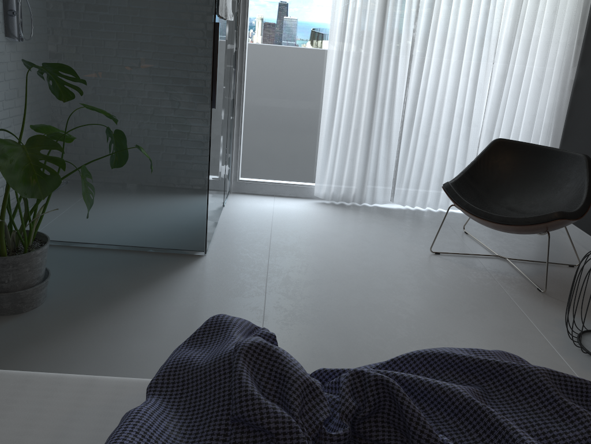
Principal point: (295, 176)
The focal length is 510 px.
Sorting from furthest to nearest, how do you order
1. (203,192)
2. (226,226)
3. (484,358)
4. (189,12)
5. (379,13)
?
(379,13)
(226,226)
(203,192)
(189,12)
(484,358)

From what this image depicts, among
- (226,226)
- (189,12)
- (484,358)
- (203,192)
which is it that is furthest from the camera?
(226,226)

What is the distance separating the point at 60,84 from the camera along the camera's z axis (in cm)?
224

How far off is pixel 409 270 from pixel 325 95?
4.90 ft

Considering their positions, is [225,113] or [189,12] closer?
[189,12]

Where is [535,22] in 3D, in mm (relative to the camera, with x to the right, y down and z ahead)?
(1705, -1094, 3624)

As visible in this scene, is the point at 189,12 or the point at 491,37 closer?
the point at 189,12

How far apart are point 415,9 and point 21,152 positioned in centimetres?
284

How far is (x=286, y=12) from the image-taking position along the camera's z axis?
375 cm

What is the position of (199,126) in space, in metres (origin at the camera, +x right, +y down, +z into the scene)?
(-0.51, -0.26, 2.70)

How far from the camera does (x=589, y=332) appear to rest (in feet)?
7.91

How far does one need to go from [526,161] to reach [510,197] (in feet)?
0.92

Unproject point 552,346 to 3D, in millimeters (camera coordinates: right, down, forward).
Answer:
(1143, 757, 2272)

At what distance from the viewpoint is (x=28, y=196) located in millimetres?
1698

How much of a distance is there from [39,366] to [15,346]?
18 centimetres

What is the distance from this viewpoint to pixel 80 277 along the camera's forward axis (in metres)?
2.53

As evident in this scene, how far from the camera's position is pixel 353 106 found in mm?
3786

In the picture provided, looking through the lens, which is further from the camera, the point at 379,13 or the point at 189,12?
the point at 379,13

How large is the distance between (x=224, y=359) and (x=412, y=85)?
10.4ft

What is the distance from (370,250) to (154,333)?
1486 mm

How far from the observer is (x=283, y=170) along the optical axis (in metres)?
4.06

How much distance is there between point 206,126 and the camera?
106 inches

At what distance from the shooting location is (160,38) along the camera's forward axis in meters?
2.58
